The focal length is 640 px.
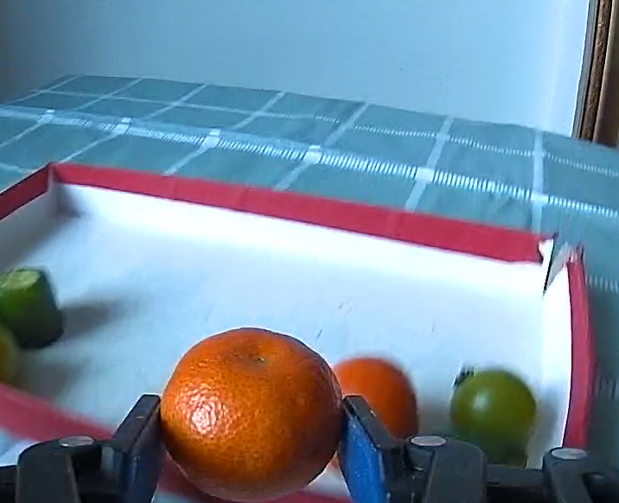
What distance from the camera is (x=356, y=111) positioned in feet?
2.11

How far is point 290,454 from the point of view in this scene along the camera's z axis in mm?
119

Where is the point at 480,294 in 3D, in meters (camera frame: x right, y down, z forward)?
(0.092, 0.023, 0.341)

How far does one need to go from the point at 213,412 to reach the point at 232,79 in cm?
81.3

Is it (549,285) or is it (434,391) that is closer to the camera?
(434,391)

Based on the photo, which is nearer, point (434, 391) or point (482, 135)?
point (434, 391)

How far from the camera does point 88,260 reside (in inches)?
13.93

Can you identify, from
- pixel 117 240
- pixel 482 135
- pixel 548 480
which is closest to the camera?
pixel 548 480

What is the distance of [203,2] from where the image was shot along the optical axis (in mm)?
835

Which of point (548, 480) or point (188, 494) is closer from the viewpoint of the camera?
point (548, 480)

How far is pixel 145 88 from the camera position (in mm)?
701

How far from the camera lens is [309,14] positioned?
83.5 cm

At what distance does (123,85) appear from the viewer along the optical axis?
0.71 metres

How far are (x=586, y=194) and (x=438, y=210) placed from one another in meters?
0.14

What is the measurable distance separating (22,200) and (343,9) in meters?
0.58

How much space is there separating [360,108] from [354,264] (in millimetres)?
333

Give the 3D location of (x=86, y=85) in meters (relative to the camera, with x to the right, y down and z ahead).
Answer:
(-0.262, -0.198, 0.717)

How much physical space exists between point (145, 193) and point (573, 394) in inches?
10.66

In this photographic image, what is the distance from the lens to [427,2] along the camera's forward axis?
2.675ft

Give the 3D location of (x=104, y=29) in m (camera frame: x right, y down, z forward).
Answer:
(-0.290, -0.320, 0.858)

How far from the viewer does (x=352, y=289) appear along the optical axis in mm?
341

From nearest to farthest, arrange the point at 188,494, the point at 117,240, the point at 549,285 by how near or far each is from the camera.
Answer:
the point at 188,494 → the point at 549,285 → the point at 117,240

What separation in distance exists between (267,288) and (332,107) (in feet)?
1.16
